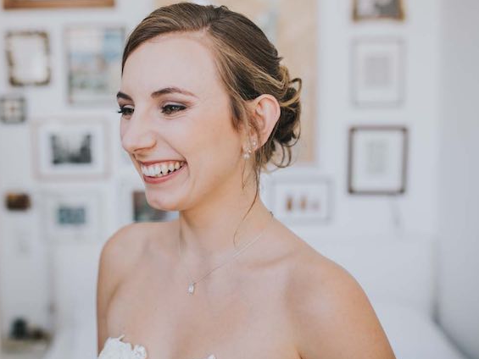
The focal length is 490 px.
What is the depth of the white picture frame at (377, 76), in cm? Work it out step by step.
Edge pixels: (377, 37), (377, 107)
Physical size ≈ 38.8 cm
Size in pixels = 107 − 37 = 70 px
Depth = focal length × physical size / size in pixels = 490 × 38.8 / 70 = 271.6 cm
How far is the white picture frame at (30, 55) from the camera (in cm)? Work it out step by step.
Edge pixels: (27, 30), (27, 86)
Physical size ≈ 31.5 cm
Size in pixels = 86 − 30 = 56 px
Depth = focal length × physical size / size in pixels = 490 × 31.5 / 56 = 275.6 cm
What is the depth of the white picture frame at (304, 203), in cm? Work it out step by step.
Edge pixels: (270, 200), (331, 200)
Physical size ≈ 34.8 cm
Size in pixels = 331 − 270 = 61 px
Depth = focal length × physical size / size in pixels = 490 × 34.8 / 61 = 279.5 cm
